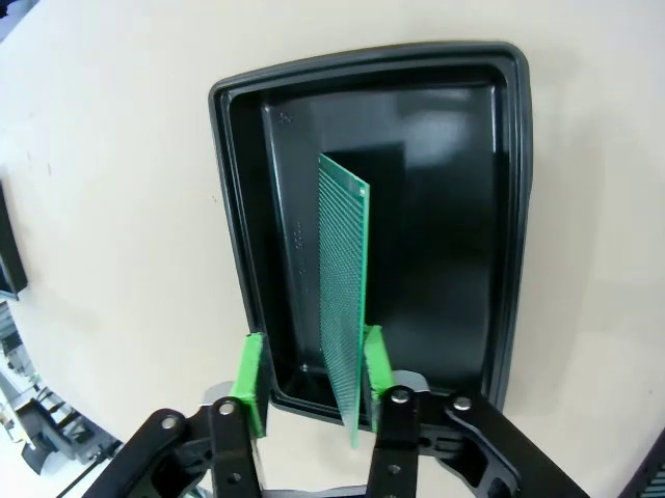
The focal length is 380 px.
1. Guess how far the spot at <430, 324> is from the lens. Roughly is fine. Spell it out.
Nineteen centimetres.
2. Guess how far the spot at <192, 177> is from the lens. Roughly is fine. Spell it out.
Twenty-two centimetres.
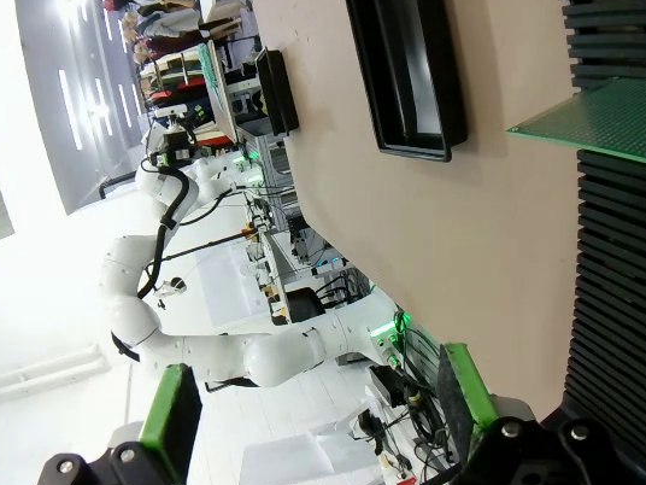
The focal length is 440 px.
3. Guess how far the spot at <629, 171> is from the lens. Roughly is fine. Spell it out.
Eighteen centimetres.
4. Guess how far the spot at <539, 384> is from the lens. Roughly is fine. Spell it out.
Thirty-four centimetres.
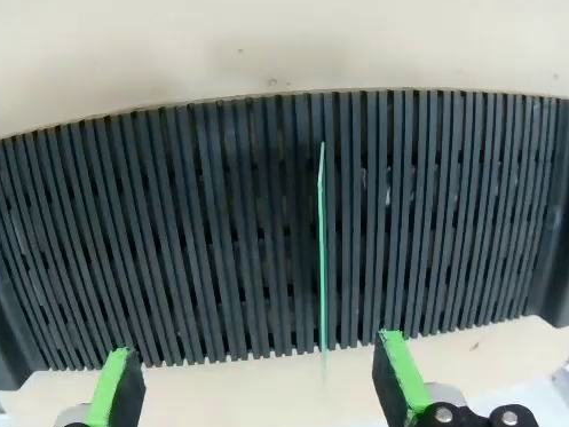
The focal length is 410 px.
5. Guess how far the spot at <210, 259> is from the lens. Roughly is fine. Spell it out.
Twenty-five centimetres.
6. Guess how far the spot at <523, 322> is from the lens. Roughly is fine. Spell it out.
Thirty-two centimetres.
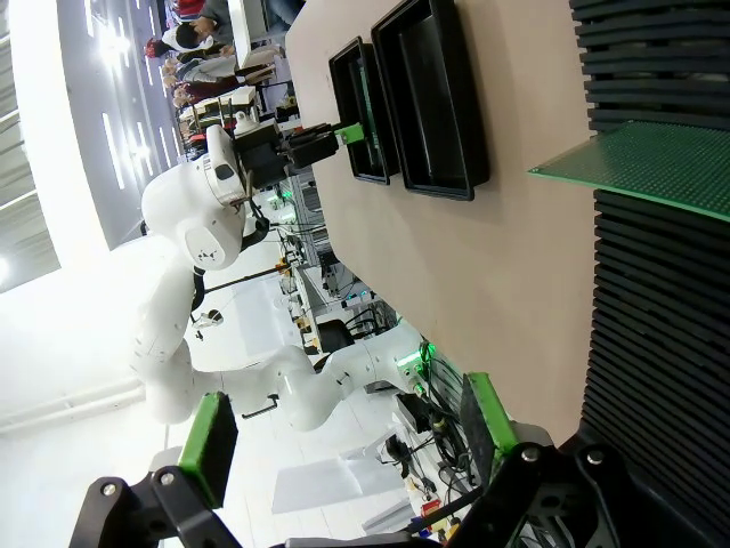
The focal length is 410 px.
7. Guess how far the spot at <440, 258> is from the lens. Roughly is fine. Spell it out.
Fifty centimetres.
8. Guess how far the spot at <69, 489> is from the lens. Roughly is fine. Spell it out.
Two hundred eighty-six centimetres.
